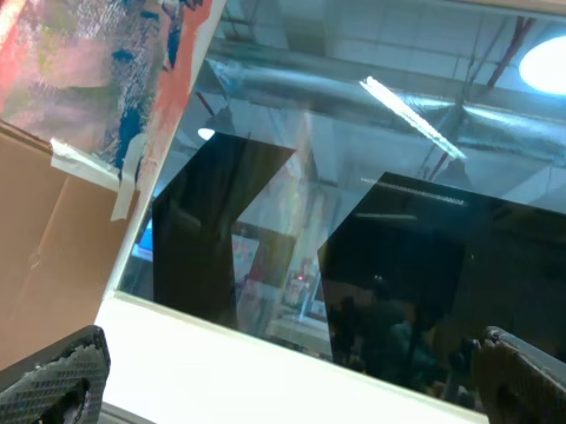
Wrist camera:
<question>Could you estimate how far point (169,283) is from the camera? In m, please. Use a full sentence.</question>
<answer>Seen from the camera, point (169,283) lies at a depth of 0.87 meters.</answer>
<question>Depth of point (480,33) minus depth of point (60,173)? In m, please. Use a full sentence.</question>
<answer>Point (480,33) sits deeper in the scene than point (60,173), by 0.27 meters.</answer>
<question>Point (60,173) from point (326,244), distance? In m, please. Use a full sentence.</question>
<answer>The distance from point (60,173) to point (326,244) is 0.52 meters.</answer>
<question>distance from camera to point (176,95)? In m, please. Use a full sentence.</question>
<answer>The picture puts point (176,95) at a depth of 0.92 meters.</answer>
